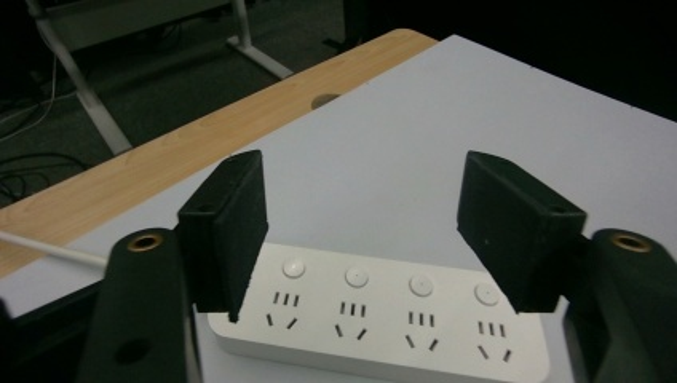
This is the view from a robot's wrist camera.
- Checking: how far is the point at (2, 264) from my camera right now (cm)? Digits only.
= 27.6
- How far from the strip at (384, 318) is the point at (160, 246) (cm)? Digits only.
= 16.7
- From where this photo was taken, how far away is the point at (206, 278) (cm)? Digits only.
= 7.9
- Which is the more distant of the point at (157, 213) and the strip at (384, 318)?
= point at (157, 213)
